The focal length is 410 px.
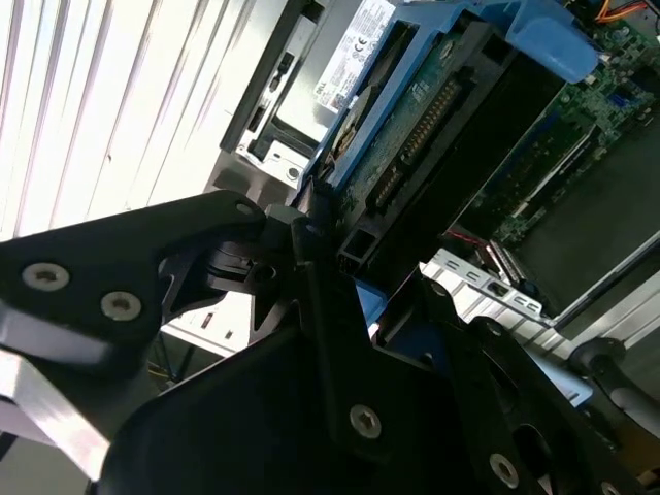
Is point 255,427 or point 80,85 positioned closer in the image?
point 255,427

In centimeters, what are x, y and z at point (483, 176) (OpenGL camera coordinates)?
(4.2, 1.8, -11.1)

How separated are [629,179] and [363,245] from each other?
15.39 inches

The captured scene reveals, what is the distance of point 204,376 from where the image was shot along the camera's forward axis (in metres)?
0.070

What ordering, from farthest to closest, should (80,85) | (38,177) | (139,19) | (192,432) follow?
(38,177)
(80,85)
(139,19)
(192,432)

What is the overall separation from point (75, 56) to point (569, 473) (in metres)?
0.525

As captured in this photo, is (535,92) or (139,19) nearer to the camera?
(535,92)

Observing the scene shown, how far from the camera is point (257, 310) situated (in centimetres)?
11.4

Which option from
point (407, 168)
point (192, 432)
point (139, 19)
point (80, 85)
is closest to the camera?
point (192, 432)

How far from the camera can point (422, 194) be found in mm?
116

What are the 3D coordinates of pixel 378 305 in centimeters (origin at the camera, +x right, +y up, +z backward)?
(1.6, -2.0, -13.1)

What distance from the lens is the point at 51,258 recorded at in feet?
0.239

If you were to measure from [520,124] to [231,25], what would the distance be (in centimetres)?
38.6

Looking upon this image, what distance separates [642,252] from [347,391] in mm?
369

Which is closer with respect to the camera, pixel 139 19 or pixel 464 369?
pixel 464 369

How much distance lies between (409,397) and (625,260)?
13.77 inches

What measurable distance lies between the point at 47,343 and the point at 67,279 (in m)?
0.011

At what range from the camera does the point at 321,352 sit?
0.079 meters

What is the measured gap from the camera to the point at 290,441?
0.215 feet

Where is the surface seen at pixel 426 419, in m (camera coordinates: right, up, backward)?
(0.019, -0.035, -0.080)

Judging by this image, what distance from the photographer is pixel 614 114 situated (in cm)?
42.5

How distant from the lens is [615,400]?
0.570 meters

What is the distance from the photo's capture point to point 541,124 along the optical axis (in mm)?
426
